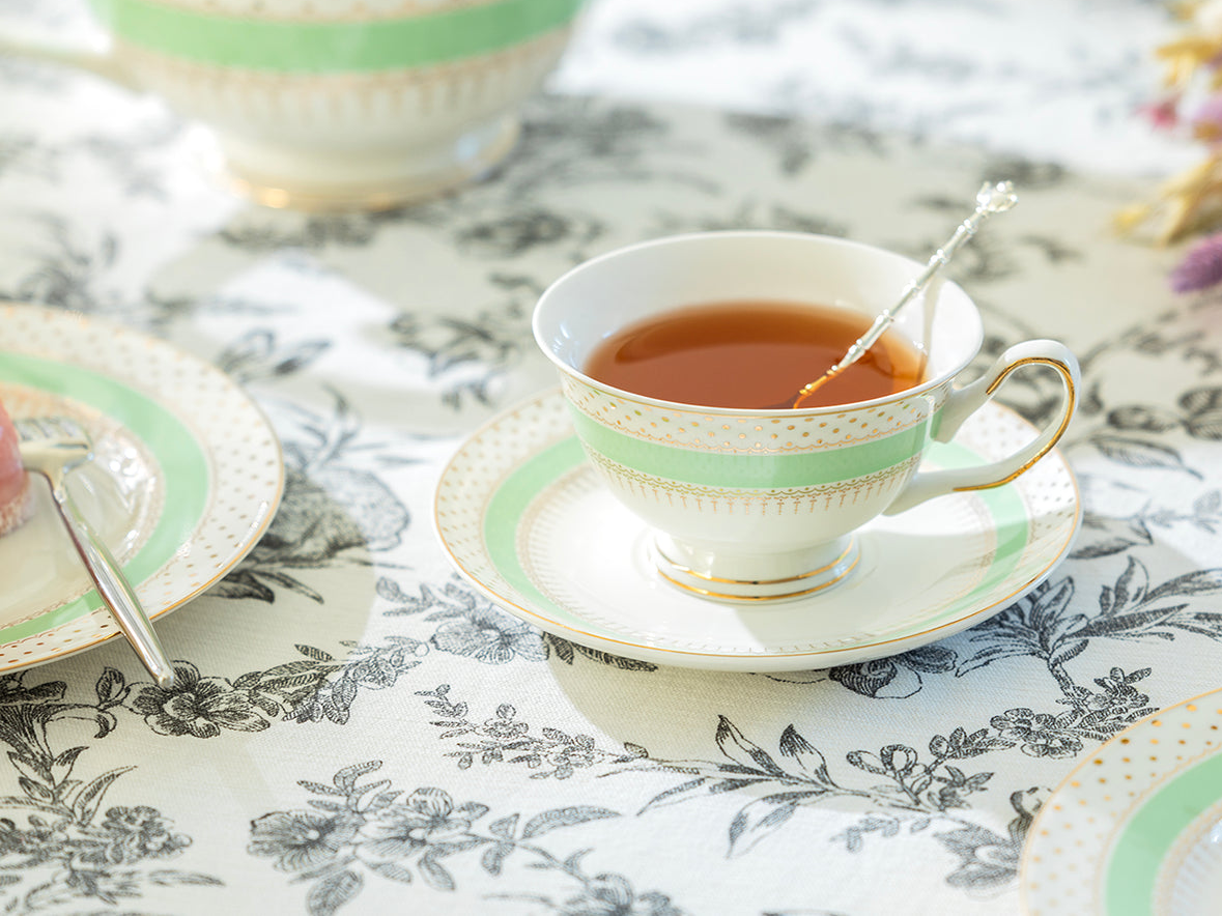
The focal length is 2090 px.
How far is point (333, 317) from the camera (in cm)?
64.2
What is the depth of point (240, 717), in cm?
45.9
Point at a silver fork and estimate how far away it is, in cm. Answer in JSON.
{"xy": [105, 573], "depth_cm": 47.0}
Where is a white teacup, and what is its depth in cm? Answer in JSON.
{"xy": [776, 456], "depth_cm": 45.5}
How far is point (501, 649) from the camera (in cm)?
48.3
